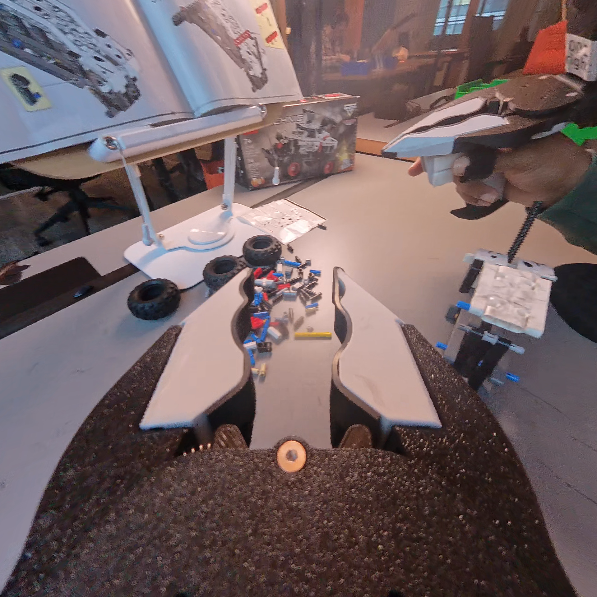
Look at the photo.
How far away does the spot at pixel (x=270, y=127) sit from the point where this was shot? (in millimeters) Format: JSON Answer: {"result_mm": 490}
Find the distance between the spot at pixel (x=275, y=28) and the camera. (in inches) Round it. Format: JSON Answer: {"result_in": 13}
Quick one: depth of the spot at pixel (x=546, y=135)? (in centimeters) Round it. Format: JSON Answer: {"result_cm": 22}
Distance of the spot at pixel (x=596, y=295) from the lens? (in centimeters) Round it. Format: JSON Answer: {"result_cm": 26}
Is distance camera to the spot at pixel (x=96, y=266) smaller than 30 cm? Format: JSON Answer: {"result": false}
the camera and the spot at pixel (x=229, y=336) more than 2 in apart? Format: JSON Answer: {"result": true}
